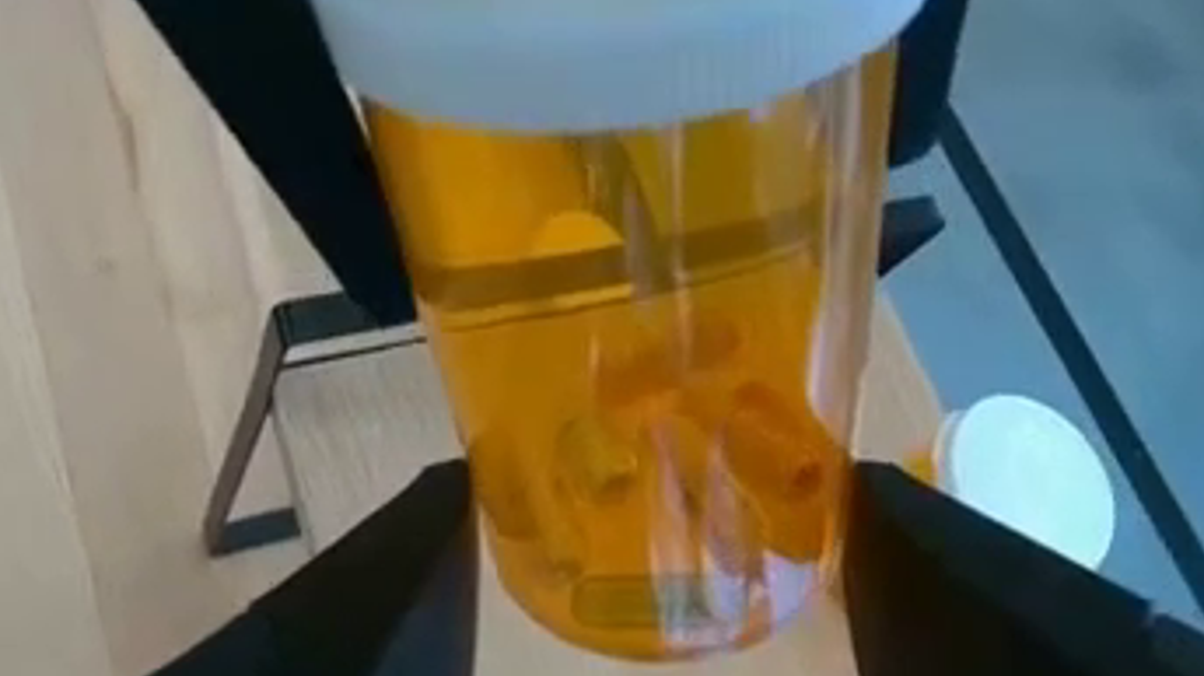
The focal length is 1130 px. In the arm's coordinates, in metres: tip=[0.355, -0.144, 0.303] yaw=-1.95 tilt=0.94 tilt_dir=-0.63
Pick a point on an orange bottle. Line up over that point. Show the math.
Orange bottle: pixel (638, 316)
Spot straight below the gripper: (655, 536)
Gap right in the picture ≈ -0.014 m
Gap up in the picture ≈ 0.004 m
Picture right, in the arm's axes = (cos(yaw), sin(yaw)) = (cos(-1.95), sin(-1.95)) = (-0.370, -0.929)
Picture up, in the arm's axes = (-sin(yaw), cos(yaw)) = (0.929, -0.370)
Move = gap right × picture right + gap up × picture up = -0.014 × (-0.370, -0.929) + 0.004 × (0.929, -0.370) = (0.009, 0.012) m
Goal = tip + move = (0.355, -0.144) + (0.009, 0.012) = (0.364, -0.132) m
Length of the move = √(0.009² + 0.012²) = 0.015 m
Already lined up (within 0.02 m)? 0.015 < 0.02, so yes
